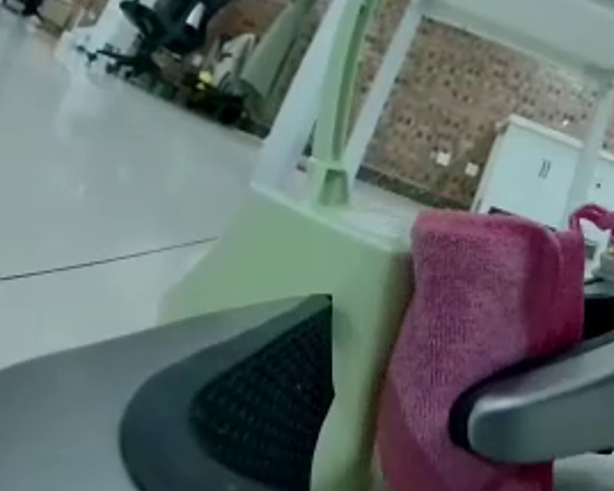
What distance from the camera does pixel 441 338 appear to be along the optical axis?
99 millimetres

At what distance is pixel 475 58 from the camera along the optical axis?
231.0cm

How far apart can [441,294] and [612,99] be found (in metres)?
1.24

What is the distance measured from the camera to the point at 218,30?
294.7cm

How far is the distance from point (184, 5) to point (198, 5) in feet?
0.32

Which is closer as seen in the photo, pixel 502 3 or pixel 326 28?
pixel 326 28

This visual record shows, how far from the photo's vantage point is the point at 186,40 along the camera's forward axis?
220.8cm

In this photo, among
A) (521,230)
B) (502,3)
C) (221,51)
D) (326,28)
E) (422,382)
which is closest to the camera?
(521,230)

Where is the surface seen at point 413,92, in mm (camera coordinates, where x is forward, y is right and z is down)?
(2524, 775, -1193)

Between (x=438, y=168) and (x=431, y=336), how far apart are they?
271.6 centimetres

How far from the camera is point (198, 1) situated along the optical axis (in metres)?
2.11

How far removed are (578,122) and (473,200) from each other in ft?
3.83

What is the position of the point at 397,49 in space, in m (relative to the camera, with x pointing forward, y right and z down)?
(1.003, 0.251, -0.630)

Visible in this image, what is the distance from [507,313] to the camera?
92 mm

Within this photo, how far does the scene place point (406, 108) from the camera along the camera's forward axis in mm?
2566

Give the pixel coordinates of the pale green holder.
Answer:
(271, 267)

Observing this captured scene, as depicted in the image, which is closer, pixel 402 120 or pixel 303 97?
pixel 303 97

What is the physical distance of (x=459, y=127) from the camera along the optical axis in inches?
96.69
